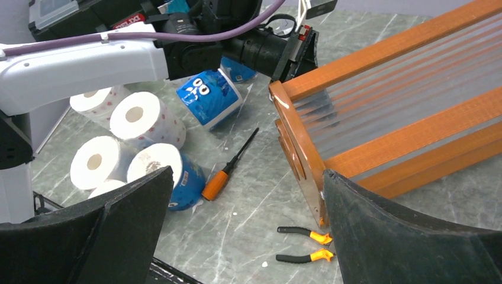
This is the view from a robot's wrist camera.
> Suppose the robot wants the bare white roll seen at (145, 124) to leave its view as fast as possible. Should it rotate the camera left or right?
right
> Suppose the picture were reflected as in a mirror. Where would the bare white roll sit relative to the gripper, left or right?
right
